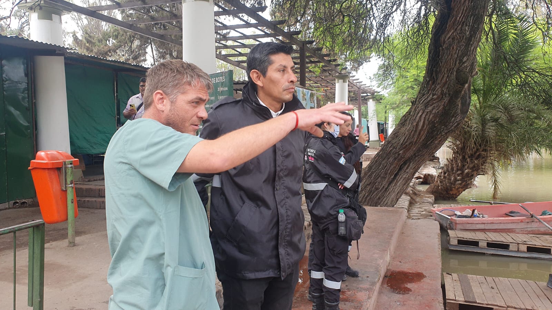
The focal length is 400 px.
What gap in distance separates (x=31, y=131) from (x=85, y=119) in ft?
4.69

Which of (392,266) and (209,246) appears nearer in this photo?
(209,246)

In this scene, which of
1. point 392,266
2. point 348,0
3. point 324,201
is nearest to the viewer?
point 324,201

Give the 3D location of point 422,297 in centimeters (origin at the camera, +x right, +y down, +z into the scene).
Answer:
(148, 144, 402)

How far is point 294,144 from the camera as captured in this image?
6.83 ft

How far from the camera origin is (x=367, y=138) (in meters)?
4.02

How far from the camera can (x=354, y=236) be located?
10.8 ft

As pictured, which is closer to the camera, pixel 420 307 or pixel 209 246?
pixel 209 246

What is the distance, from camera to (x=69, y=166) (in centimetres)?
373

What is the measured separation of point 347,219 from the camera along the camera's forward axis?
3.35 metres

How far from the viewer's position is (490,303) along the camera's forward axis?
4758 millimetres

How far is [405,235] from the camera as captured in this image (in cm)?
632

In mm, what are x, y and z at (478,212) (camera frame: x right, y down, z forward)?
(4531, 1294, 8930)

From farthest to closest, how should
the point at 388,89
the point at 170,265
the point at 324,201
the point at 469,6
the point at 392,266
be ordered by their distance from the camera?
the point at 388,89 > the point at 469,6 > the point at 392,266 > the point at 324,201 > the point at 170,265

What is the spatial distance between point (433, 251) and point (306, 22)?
566 cm

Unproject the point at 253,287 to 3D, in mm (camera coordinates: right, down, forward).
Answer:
(-105, 626, 1882)

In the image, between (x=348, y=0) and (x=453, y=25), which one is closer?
(x=453, y=25)

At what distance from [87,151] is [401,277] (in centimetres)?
662

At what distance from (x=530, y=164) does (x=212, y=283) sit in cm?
2896

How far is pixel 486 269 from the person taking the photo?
710 cm

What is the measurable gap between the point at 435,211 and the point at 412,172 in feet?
6.80

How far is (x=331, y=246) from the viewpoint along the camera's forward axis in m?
3.42

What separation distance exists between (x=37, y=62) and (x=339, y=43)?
582cm
